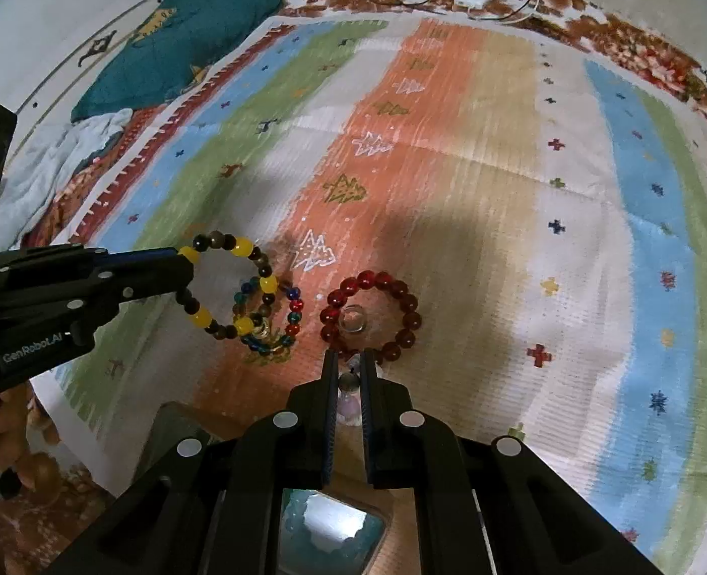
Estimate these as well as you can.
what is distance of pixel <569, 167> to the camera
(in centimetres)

24.4cm

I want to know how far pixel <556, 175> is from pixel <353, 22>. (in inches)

20.6in

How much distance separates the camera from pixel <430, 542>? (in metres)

0.043m

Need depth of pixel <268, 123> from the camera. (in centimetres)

34.1cm

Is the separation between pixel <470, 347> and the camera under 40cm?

Yes

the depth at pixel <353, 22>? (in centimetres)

46.3cm

